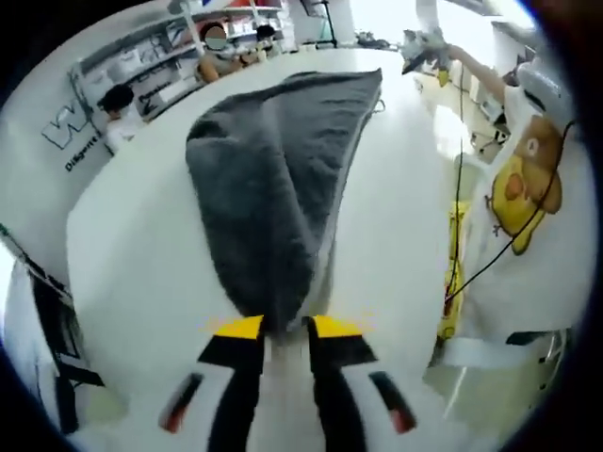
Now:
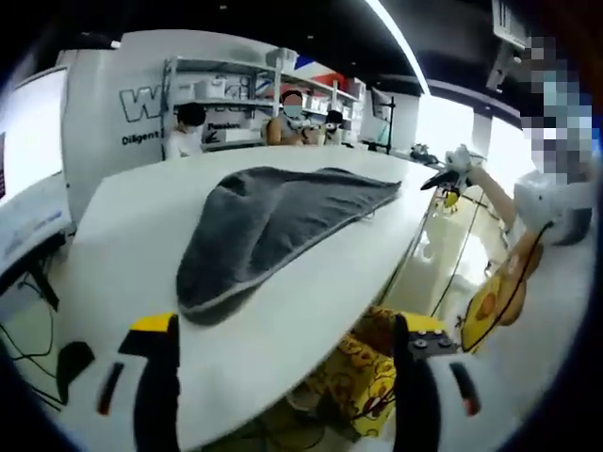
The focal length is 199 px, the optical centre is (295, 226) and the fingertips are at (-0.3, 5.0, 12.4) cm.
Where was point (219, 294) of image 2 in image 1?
[306, 290]
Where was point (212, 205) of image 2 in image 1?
[200, 166]
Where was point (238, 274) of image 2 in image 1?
[306, 242]
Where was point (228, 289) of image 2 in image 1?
[313, 275]
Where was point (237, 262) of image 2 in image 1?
[293, 224]
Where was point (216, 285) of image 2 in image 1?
[293, 281]
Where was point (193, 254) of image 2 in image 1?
[228, 246]
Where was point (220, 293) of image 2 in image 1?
[308, 288]
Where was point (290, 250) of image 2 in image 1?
[334, 176]
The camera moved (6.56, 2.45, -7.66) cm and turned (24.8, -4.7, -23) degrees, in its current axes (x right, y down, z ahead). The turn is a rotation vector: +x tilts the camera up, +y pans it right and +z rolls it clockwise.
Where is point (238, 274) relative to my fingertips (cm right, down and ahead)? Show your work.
In image 1: (306, 242)
Lens distortion: small
With the camera's turn undone = (306, 242) rotated by (-24.8, 4.7, 23) degrees = (298, 343)
Disparity in y = 343 - 274 = 69 px
Pixels from centre = 343 - 226 = 117 px
Depth = (focal length * move down - pixels from centre * move ahead) / disparity = (199 * 2.45 - 117 * (-7.66)) / 69 = (487.55 - (-896.22)) / 69 = 1383.77 / 69 = 20.1 cm
Right of the camera ≈ -6.0 cm
Down from the camera ≈ 5.1 cm
From the fingertips = (right, down, depth) - fingertips = (-6.0, 5.1, 20.1) - (-0.3, 5.0, 12.4) = (-5.7, 0.1, 7.7) cm
Between the fingers? no
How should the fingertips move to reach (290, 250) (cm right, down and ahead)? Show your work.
In image 1: (334, 176)
Lens distortion: small
With the camera's turn undone = (334, 176) rotated by (-24.8, 4.7, 23) degrees = (351, 284)
Disparity in x = 351 - 290 = 61 px
Pixels from centre = 351 - 295 = 56 px
Depth = (focal length * move right - pixels from centre * move ahead) / disparity = (199 * 6.56 - 56 * (-7.66)) / 61 = (1305.44 - (-428.96)) / 61 = 1734.4 / 61 = 28.4 cm
Right of the camera = (x - centre x) * depth / focal length = (290 - 295) * 28.4 / 199 = -0.7 cm
Down from the camera = (y - centre y) * depth / focal length = (250 - 226) * 28.4 / 199 = 3.4 cm
From the fingertips = (right, down, depth) - fingertips = (-0.7, 3.4, 28.4) - (-0.3, 5.0, 12.4) = (-0.4, -1.6, 16.0) cm
Between the fingers? no
